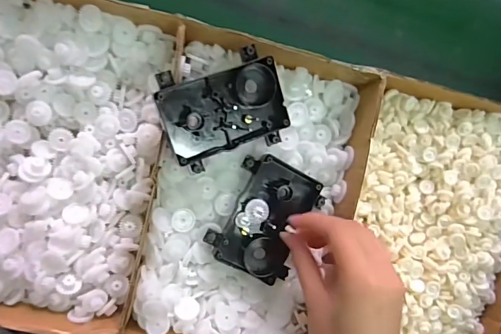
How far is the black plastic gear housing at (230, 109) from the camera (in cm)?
33.1
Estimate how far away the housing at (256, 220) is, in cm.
36.1
